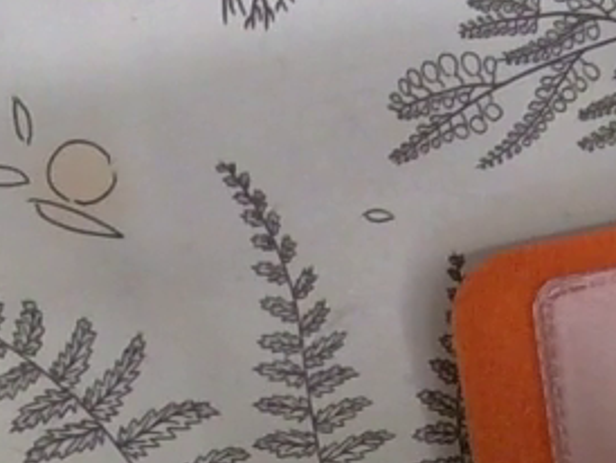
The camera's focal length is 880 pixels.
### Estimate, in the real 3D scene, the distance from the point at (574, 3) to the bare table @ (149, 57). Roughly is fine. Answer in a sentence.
The segment joining the point at (574, 3) and the bare table @ (149, 57) has a length of 2 inches.

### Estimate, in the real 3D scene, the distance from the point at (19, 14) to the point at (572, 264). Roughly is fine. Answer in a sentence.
The segment joining the point at (19, 14) and the point at (572, 264) has a length of 3 inches.

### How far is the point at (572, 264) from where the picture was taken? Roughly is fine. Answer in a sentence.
The photo places the point at (572, 264) at a depth of 4 inches.

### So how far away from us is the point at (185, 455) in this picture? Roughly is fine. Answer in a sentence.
The distance from the camera to the point at (185, 455) is 4 inches.

